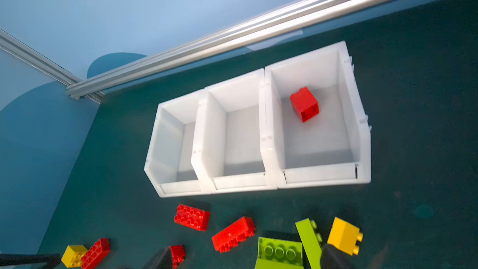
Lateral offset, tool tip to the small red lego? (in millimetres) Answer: 103 right
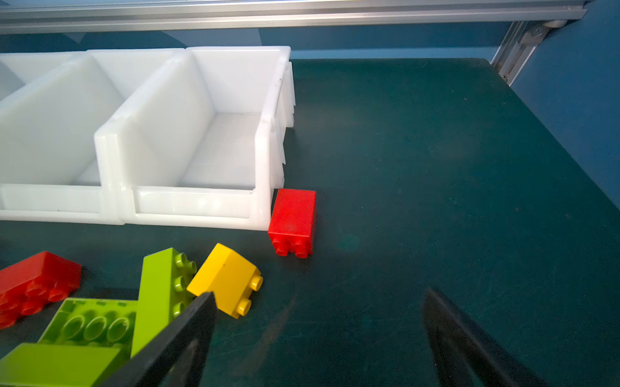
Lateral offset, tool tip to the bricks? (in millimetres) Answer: 63 left
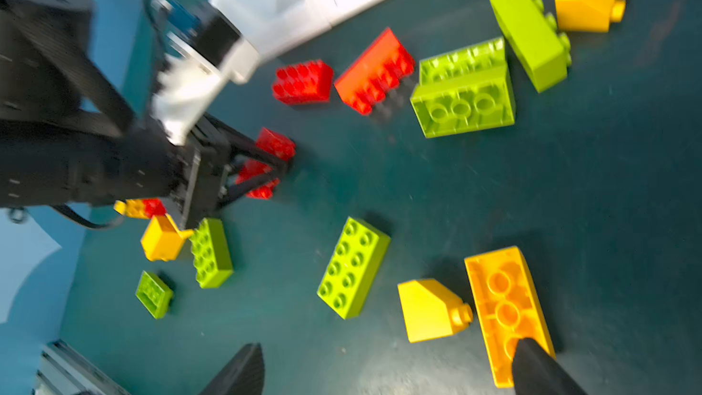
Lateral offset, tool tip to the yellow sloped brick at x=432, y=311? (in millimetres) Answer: 30 right
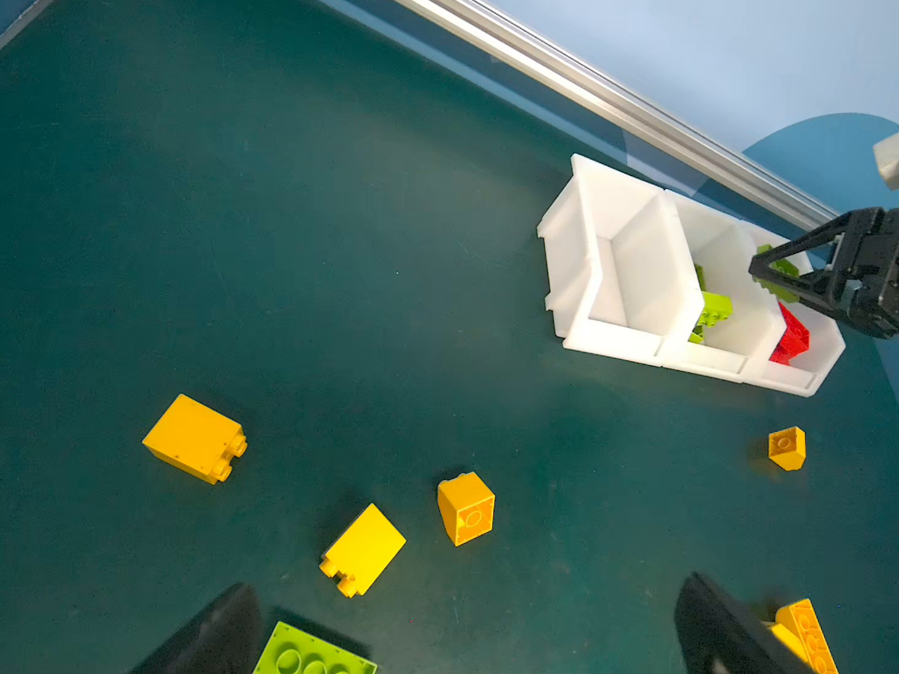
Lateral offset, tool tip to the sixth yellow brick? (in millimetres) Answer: 152 left
